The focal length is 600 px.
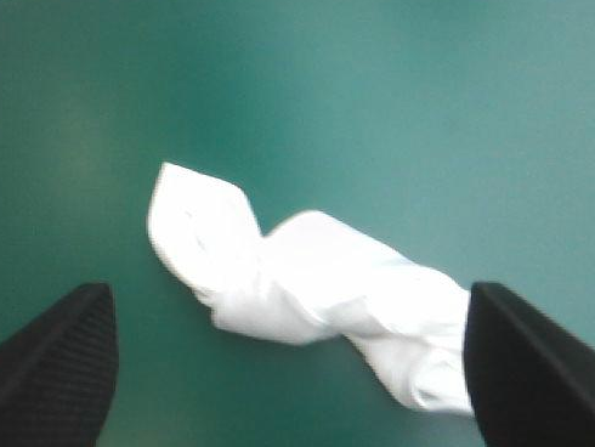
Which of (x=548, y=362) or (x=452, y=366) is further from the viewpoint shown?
(x=452, y=366)

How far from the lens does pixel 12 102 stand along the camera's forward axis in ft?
1.339

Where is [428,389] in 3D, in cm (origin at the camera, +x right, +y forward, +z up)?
(6.7, 32.0, -8.4)

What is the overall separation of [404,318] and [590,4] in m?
0.228

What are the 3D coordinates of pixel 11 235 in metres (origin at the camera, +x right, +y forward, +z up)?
(-0.181, 0.383, -0.007)

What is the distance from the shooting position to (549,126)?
353 millimetres

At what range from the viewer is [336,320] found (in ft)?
1.104

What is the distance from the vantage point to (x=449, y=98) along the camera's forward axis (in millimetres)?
366

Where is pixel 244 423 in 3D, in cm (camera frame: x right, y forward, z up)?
(-2.8, 33.6, -10.7)

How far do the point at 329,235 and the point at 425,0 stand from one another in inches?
6.70

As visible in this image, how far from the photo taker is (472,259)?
340 millimetres

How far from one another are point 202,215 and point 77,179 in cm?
9.2

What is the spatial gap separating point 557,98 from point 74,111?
30.8 cm

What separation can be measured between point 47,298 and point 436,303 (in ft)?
0.750

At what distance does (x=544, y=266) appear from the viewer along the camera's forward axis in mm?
335

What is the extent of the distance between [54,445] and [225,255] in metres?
0.256

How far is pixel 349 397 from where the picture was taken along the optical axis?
332 mm

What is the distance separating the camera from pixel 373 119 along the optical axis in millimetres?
369

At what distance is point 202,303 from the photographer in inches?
13.96

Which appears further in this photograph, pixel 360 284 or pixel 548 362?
pixel 360 284

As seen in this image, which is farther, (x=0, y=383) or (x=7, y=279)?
(x=7, y=279)
